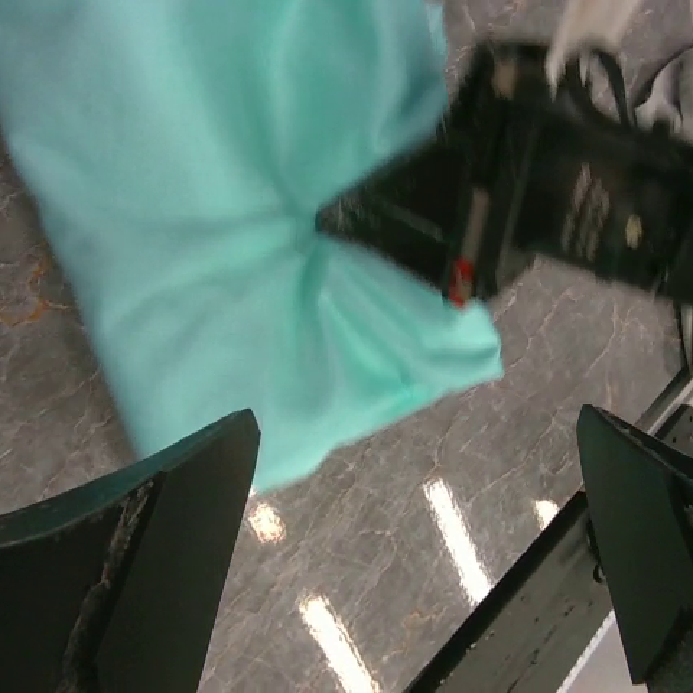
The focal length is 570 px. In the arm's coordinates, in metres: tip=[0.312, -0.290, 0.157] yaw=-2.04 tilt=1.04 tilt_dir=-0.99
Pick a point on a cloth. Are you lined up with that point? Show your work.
Cloth: at (179, 133)
Where the gripper would land if lowered straight down: (241, 386)
Offset right in the image ≈ -0.024 m
Offset up in the image ≈ 0.100 m
Image right, in the arm's axes = (cos(yaw), sin(yaw)) = (cos(-2.04), sin(-2.04)) = (-0.452, -0.892)
Image up, in the arm's axes = (-sin(yaw), cos(yaw)) = (0.892, -0.452)
Move = offset right · image right + offset up · image up = -0.024 · (-0.452, -0.892) + 0.100 · (0.892, -0.452) = (0.100, -0.024) m
Goal = tip + move = (0.312, -0.290) + (0.100, -0.024) = (0.412, -0.314) m
Distance to move = √(0.100² + (-0.024)²) = 0.103 m
Lined up (within 0.02 m)? 0.103 ≥ 0.02, so no
